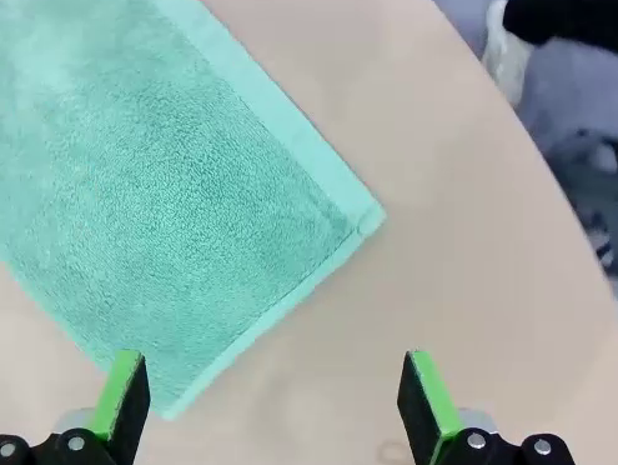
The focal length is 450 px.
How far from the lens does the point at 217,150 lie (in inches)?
8.99

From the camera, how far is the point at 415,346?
263mm

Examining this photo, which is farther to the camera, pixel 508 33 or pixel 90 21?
pixel 508 33

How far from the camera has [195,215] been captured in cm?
23.4

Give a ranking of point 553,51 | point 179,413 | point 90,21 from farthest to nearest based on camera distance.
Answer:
1. point 553,51
2. point 179,413
3. point 90,21

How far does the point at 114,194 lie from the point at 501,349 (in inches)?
10.01

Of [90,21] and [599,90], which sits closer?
[90,21]

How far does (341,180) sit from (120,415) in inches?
6.66

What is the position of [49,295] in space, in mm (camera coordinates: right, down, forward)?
(-152, 37, 233)

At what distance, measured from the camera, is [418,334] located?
0.861 ft

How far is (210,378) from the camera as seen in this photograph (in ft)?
0.832

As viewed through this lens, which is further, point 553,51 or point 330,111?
point 553,51

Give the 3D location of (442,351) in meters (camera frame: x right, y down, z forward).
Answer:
(0.084, 0.074, 0.267)

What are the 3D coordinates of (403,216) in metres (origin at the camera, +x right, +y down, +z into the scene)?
(0.053, -0.009, 0.247)

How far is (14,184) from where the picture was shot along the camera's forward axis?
21.9cm

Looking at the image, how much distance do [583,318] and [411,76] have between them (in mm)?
206

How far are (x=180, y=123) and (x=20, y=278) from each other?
134 millimetres

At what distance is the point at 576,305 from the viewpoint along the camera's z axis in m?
0.274

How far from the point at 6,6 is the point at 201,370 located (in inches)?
9.72

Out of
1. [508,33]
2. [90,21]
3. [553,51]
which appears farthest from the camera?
[553,51]

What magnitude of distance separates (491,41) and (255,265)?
1.069m

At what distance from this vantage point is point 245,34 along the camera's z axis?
219mm

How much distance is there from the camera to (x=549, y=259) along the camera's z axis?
0.867 feet
